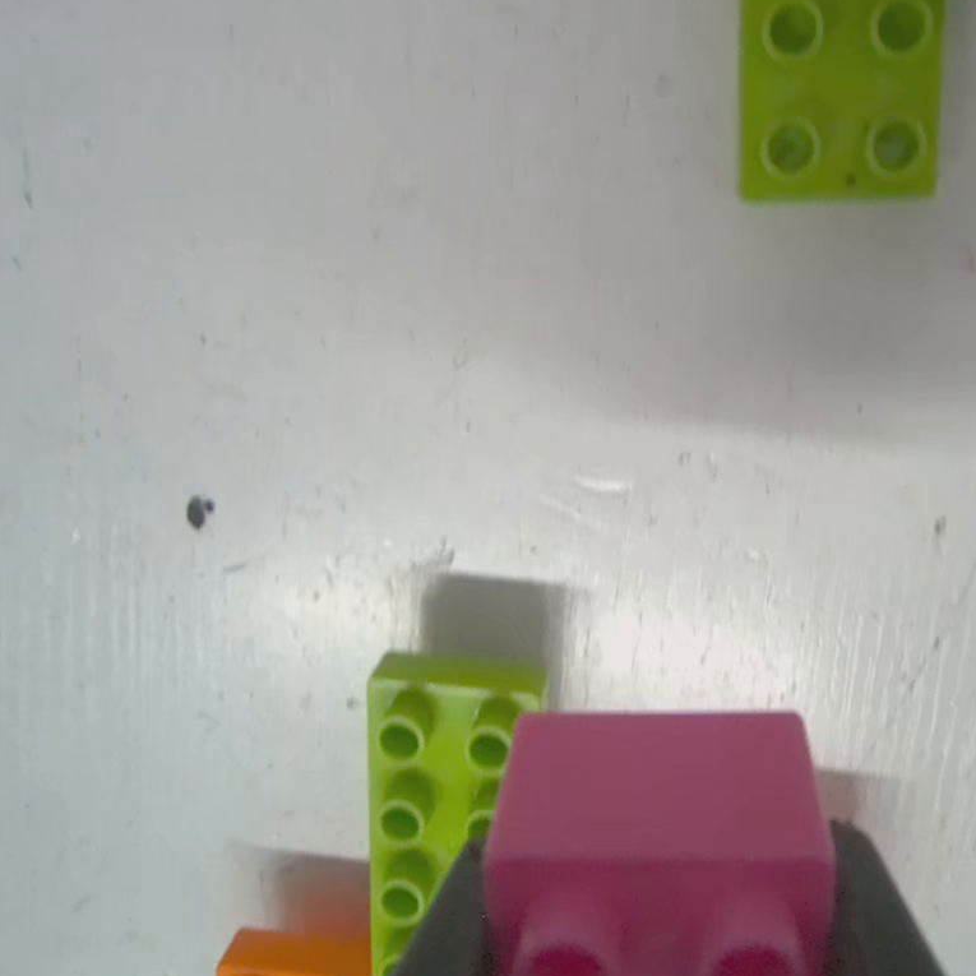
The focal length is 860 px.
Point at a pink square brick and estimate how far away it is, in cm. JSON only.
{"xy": [656, 857], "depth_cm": 7.7}
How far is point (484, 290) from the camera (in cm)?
15.7
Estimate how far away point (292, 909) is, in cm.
18.9
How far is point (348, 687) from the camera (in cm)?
17.6
